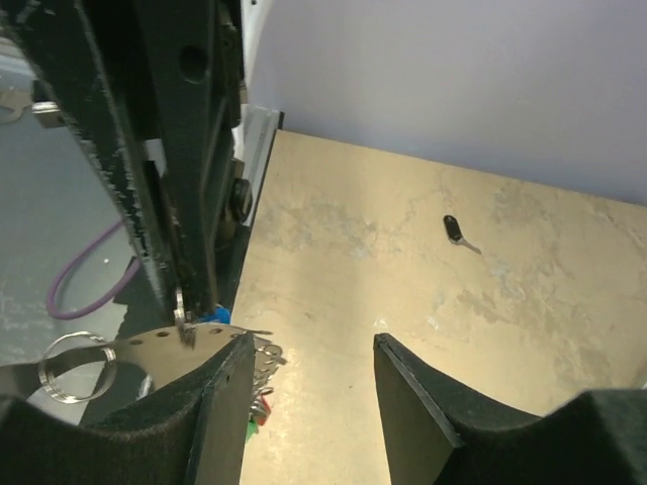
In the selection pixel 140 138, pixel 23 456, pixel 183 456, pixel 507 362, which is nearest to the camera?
pixel 23 456

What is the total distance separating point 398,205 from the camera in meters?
0.68

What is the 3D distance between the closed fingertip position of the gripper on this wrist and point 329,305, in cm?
40.3

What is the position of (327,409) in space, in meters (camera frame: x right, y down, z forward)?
(0.004, 0.178, 0.464)

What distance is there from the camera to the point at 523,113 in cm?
72.3

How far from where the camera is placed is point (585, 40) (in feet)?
2.06

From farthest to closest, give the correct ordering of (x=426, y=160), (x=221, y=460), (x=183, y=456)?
1. (x=426, y=160)
2. (x=221, y=460)
3. (x=183, y=456)

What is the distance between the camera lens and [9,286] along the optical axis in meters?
0.48

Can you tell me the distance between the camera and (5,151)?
1.953 ft

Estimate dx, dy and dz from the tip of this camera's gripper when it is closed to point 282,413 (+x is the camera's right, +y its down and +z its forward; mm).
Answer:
(-39, 140, 307)

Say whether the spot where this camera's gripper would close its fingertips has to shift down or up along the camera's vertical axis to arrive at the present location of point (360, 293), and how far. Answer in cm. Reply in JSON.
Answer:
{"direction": "down", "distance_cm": 2.8}

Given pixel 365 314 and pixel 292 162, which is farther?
pixel 292 162

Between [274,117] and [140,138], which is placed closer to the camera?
[140,138]

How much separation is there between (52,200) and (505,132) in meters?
0.70

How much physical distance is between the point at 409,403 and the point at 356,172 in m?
0.65

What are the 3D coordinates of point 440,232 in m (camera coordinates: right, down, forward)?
(0.176, -0.014, 0.665)

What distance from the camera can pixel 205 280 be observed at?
0.14 meters

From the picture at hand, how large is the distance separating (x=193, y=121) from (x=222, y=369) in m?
0.07

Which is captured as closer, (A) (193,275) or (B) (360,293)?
(A) (193,275)

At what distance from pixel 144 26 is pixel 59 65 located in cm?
2.4

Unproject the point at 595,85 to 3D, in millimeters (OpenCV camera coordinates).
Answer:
(420, -242, 676)

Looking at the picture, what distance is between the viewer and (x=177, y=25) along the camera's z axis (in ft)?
0.37

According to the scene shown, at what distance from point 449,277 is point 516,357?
13.3cm

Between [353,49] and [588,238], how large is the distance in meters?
0.49

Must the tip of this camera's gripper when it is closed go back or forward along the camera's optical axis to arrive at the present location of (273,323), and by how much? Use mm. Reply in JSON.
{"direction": "forward", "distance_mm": 370}

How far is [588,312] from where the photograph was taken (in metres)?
0.62

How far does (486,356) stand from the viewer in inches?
21.37
